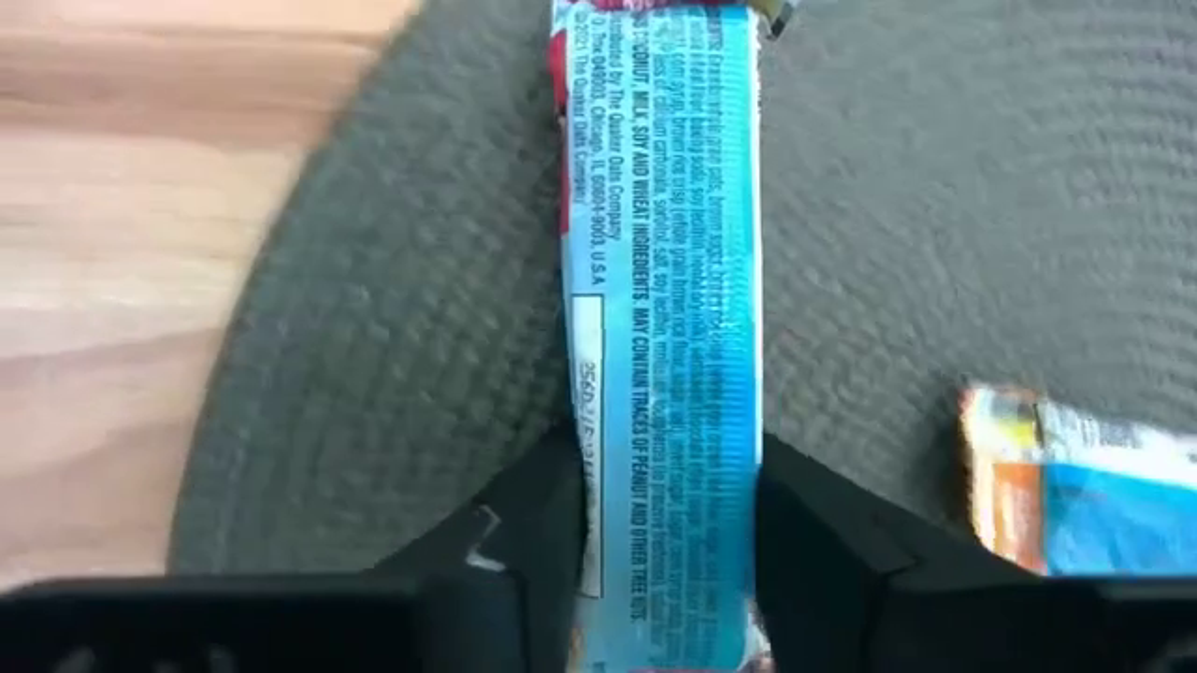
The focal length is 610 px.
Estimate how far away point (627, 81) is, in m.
0.09
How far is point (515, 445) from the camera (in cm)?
10.8
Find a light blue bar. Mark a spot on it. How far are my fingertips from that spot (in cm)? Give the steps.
Where the fingertips would meet: at (660, 447), depth: about 11.0 cm
Light blue bar: at (659, 281), depth: about 8.8 cm
Forward = object depth - fingertip depth = 8.8 - 11.0 = -2.2 cm
Right of the fingertips: about -0.2 cm
Down from the fingertips: about -2.8 cm
Distance = sqrt(forward^2 + right^2 + down^2) = sqrt((-2.2)^2 + (-0.2)^2 + (-2.8)^2) = 3.6 cm
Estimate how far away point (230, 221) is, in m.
0.10
